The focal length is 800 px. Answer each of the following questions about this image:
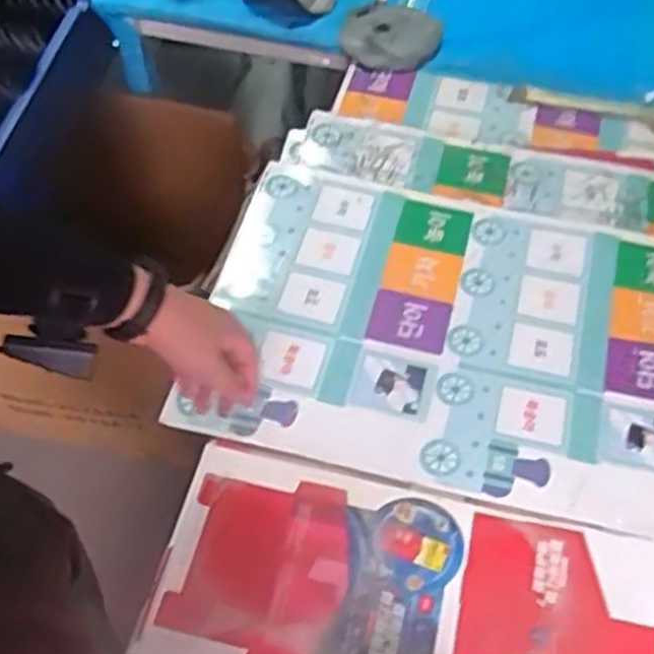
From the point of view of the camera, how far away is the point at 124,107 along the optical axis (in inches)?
56.20

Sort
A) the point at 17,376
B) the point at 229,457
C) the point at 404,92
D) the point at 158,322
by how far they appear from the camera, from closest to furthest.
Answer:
1. the point at 158,322
2. the point at 229,457
3. the point at 404,92
4. the point at 17,376

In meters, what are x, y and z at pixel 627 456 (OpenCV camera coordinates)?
(0.305, 0.132, 0.808)

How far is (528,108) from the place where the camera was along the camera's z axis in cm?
114.4

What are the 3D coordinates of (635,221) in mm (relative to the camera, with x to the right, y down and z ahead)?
(384, -130, 1008)

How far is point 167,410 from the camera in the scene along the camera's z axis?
0.83 m

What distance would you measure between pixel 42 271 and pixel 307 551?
0.36 metres

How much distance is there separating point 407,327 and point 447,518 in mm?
232

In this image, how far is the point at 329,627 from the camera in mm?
709

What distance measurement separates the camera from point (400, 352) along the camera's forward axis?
2.889 feet

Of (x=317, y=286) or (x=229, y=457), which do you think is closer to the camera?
(x=229, y=457)

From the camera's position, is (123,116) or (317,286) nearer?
(317,286)

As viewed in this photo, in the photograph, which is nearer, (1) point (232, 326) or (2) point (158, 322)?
(2) point (158, 322)

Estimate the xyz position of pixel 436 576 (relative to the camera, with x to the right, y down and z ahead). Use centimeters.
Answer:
(10.3, 23.5, 74.1)

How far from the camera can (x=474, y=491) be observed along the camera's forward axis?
78.6 cm

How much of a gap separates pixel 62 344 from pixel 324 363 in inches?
12.88

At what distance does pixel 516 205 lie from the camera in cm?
102.3

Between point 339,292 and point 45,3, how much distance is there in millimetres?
788

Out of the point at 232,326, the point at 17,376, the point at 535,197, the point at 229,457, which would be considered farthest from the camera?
the point at 17,376

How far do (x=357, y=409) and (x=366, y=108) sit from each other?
0.50 m

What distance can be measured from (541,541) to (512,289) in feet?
1.03

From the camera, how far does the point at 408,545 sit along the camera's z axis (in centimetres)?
75.9

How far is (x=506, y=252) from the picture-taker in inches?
38.45
